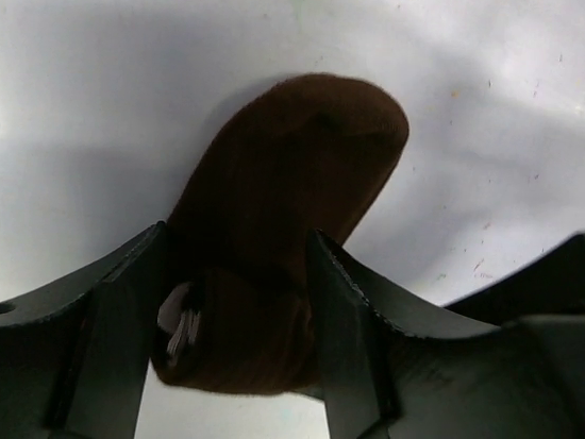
Operator: Can you see if the brown sock near (304, 157) is left of the fingertips?
Robot: No
Operator: Estimate the camera's range to the brown sock near (304, 157). (in millimetres)
Robot: 157
